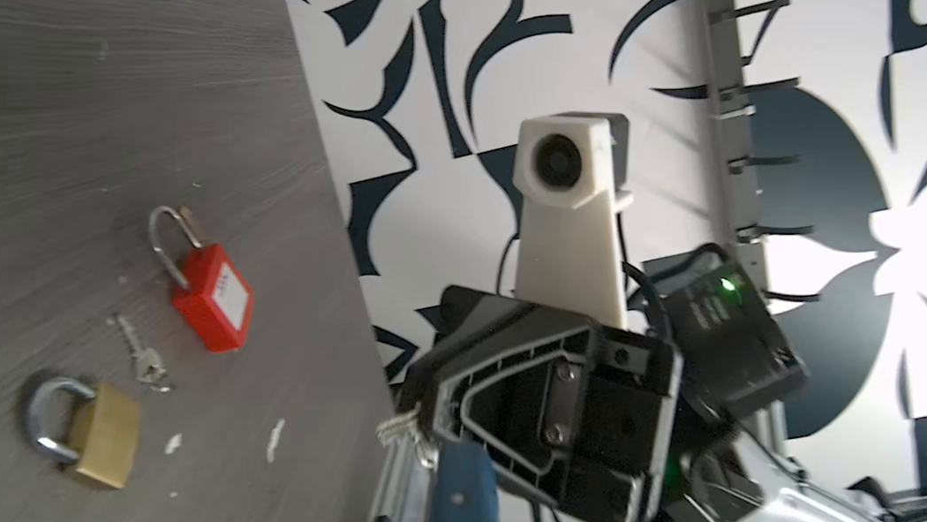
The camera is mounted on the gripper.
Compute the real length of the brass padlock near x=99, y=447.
4.7cm

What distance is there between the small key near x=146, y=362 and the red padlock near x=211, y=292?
4.9cm

